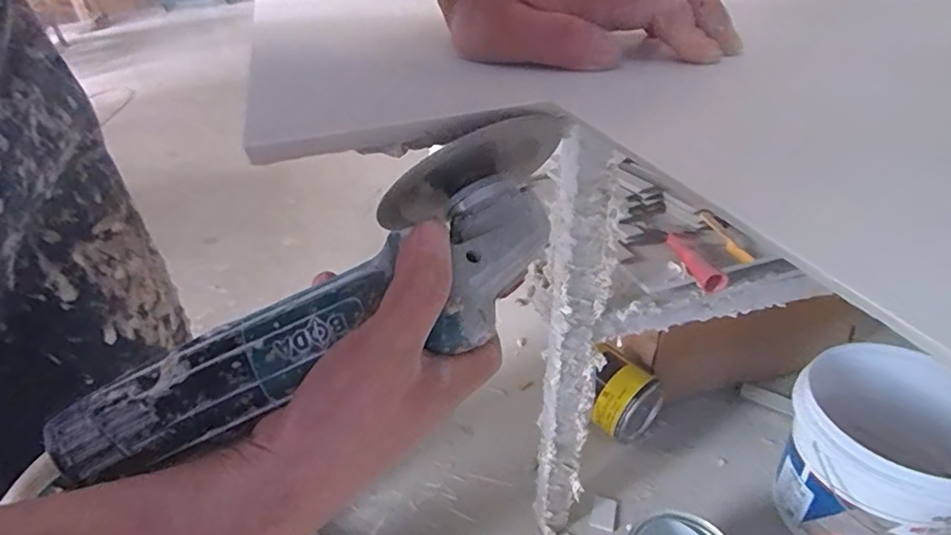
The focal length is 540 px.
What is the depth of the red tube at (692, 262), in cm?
65.2
